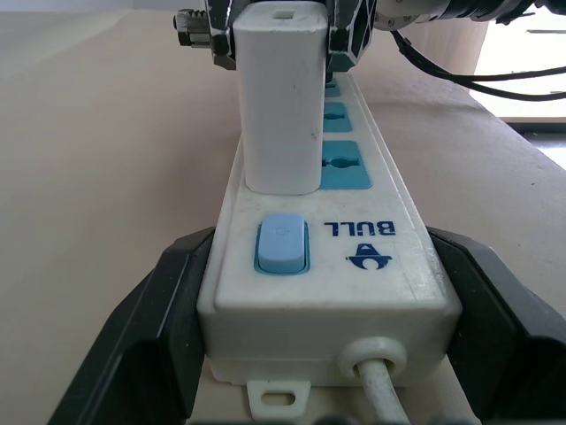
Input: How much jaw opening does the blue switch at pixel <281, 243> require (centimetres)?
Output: 1.2 cm.
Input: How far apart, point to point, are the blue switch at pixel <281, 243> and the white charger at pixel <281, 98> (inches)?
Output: 1.4 in.
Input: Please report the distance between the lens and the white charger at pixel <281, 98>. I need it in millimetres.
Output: 86 mm.
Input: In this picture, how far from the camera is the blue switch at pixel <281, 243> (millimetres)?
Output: 83 mm.
